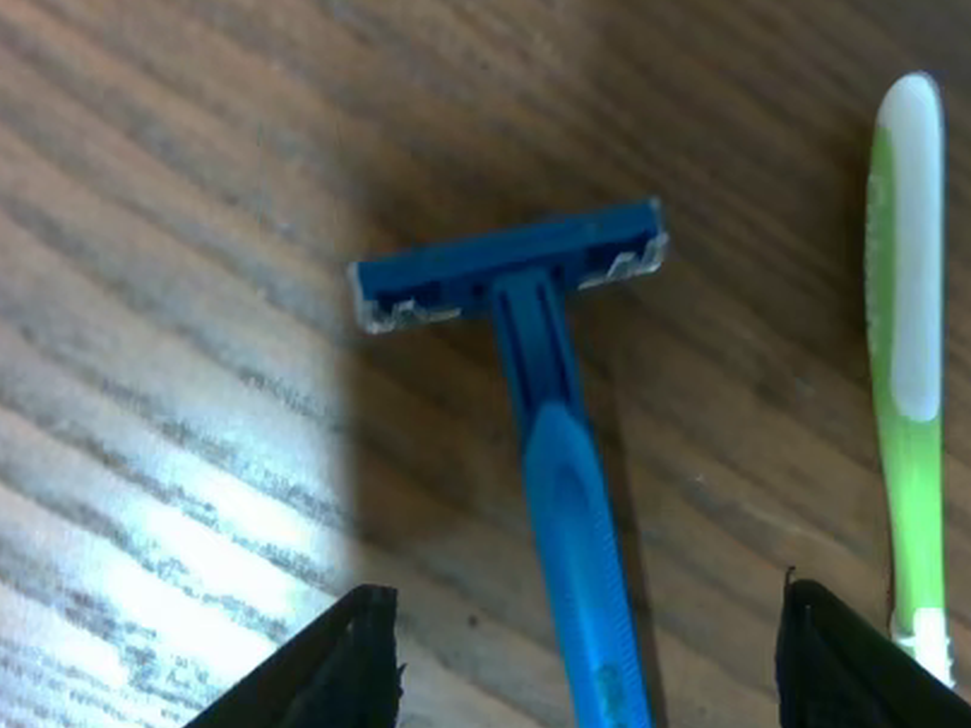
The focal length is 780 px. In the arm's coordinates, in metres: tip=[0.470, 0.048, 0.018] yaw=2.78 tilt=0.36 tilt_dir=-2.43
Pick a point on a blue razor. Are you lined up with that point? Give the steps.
Blue razor: at (570, 457)
Spot straight below the gripper: (550, 586)
Offset right in the picture ~ 0.002 m
Offset up in the picture ~ 0.018 m
Picture right, in the arm's axes = (cos(yaw), sin(yaw)) = (cos(2.78), sin(2.78)) = (-0.935, 0.354)
Picture up, in the arm's axes = (-sin(yaw), cos(yaw)) = (-0.354, -0.935)
Move = offset right * picture right + offset up * picture up = 0.002 * (-0.935, 0.354) + 0.018 * (-0.354, -0.935) = (-0.008, -0.016) m
Goal = tip + move = (0.470, 0.048) + (-0.008, -0.016) = (0.462, 0.032) m
Length of the move = sqrt((-0.008)**2 + (-0.016)**2) = 0.018 m
Lined up (within 0.02 m)? 0.018 < 0.02, so yes
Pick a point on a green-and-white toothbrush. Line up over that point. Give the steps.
Green-and-white toothbrush: at (907, 327)
Spot straight below the gripper: (550, 586)
Offset right in the picture ~ 0.053 m
Offset up in the picture ~ 0.034 m
Picture right, in the arm's axes = (cos(yaw), sin(yaw)) = (cos(2.78), sin(2.78)) = (-0.935, 0.354)
Picture up, in the arm's axes = (-sin(yaw), cos(yaw)) = (-0.354, -0.935)
Move = offset right * picture right + offset up * picture up = 0.053 * (-0.935, 0.354) + 0.034 * (-0.354, -0.935) = (-0.062, -0.013) m
Goal = tip + move = (0.470, 0.048) + (-0.062, -0.013) = (0.408, 0.035) m
Length of the move = sqrt((-0.062)**2 + (-0.013)**2) = 0.063 m
Lined up to begin with (within 0.02 m)? 0.063 >= 0.02, so no
